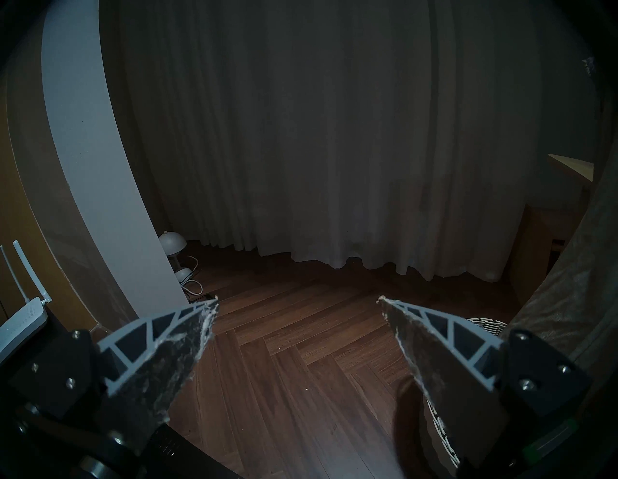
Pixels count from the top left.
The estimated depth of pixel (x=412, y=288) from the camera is 116.0 centimeters.
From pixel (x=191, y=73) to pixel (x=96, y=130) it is 85.7 centimeters.
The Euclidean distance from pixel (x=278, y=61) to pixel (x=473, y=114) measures 86.7 centimeters.
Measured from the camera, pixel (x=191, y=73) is 115.5 centimeters away.
